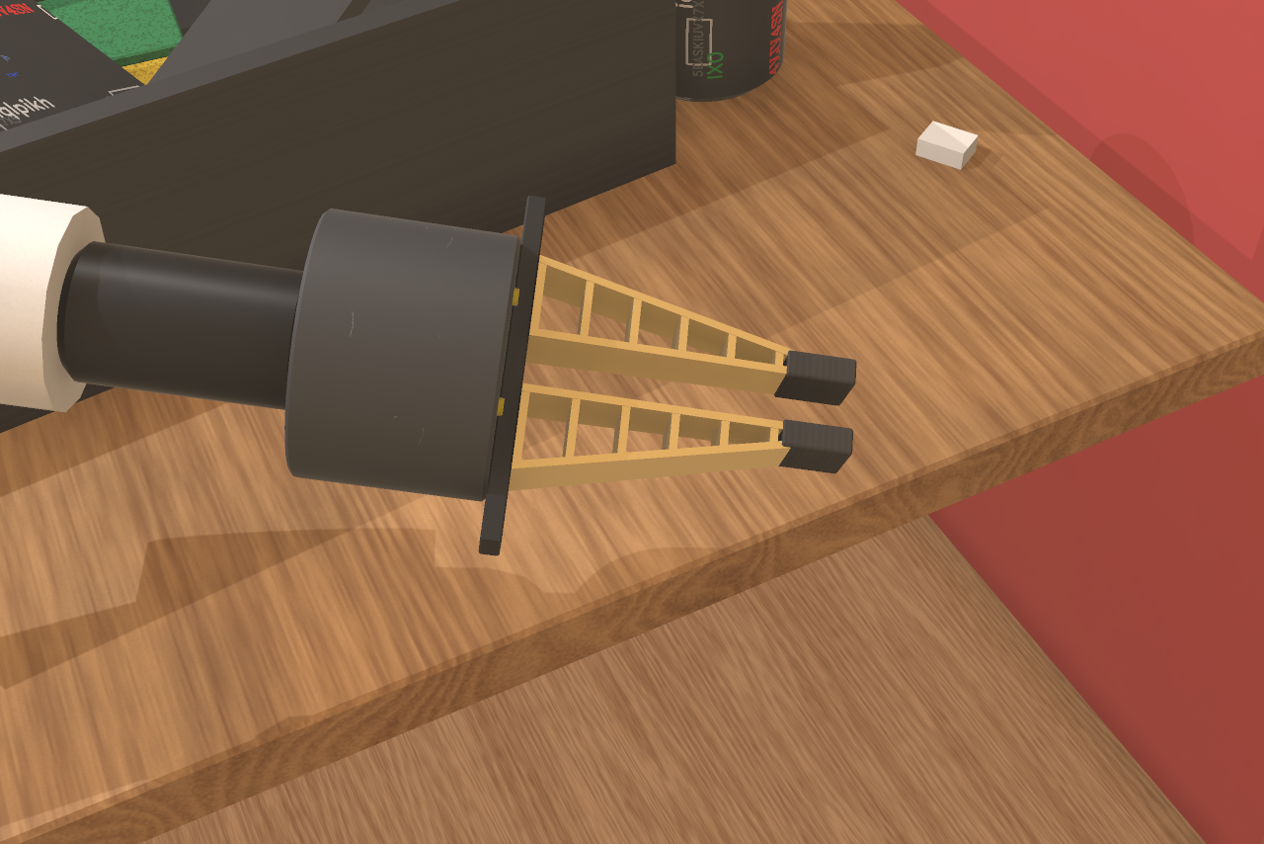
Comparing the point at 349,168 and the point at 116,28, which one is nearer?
the point at 349,168

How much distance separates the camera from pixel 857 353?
62.0cm

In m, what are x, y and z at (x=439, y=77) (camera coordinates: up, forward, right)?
(0.140, 0.609, -0.078)

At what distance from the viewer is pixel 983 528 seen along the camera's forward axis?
1299 millimetres

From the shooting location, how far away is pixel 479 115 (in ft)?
2.074

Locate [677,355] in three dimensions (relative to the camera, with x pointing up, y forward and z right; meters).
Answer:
(0.019, 0.435, 0.013)

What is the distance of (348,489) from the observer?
572mm

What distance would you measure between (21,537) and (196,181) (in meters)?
0.149

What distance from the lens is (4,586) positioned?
1.781 ft

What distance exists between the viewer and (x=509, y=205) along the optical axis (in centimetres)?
67.2

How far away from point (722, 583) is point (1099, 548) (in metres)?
0.670

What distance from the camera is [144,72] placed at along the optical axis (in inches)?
28.86

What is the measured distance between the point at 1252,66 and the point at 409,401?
633mm

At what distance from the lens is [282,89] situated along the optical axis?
1.879 feet

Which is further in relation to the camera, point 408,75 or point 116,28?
point 116,28

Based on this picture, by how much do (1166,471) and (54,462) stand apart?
74.8 centimetres

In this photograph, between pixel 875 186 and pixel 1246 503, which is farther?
pixel 1246 503
